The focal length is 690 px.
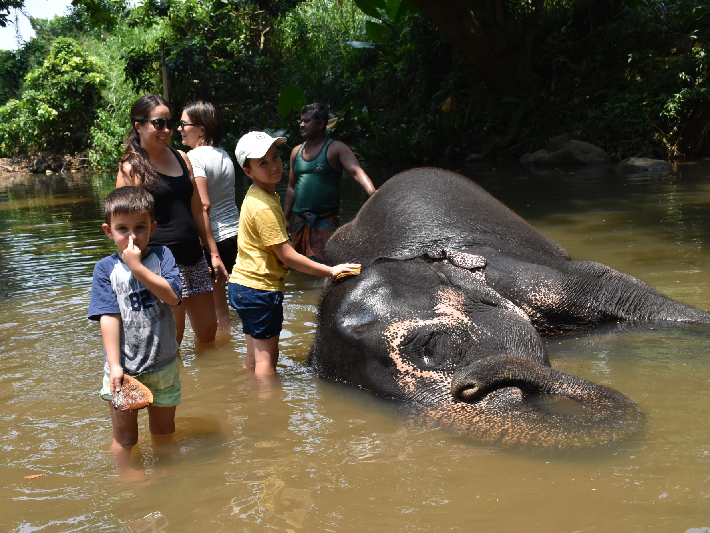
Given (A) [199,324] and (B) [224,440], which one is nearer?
(B) [224,440]

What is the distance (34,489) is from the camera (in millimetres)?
2660

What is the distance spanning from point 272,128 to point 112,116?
1063cm

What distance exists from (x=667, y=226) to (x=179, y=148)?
16753 mm

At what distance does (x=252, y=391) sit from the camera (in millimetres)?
3734

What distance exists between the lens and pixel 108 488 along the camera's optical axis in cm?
262

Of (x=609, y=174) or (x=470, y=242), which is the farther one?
(x=609, y=174)

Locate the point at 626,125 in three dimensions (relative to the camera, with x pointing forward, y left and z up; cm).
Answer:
(1407, -546, 284)

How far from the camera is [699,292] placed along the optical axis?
491cm

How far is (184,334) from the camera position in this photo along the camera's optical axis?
4.98m

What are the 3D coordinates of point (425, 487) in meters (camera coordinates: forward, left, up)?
(2.49, -0.25, -0.79)

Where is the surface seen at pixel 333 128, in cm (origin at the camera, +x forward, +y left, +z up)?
(1770, 55, 351)

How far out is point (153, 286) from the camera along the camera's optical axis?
8.98 ft

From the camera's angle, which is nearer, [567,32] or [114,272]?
[114,272]

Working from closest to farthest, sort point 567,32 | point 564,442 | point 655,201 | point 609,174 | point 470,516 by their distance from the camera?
1. point 470,516
2. point 564,442
3. point 655,201
4. point 609,174
5. point 567,32

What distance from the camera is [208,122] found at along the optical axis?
4.71 meters

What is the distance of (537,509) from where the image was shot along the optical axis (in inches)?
90.2

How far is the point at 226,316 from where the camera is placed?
5.04 meters

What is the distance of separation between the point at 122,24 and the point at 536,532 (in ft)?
98.2

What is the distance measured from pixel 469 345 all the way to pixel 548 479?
961 millimetres

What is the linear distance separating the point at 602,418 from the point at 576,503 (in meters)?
0.64

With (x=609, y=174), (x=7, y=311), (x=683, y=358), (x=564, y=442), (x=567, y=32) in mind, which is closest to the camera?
(x=564, y=442)

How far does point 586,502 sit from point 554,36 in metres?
15.7
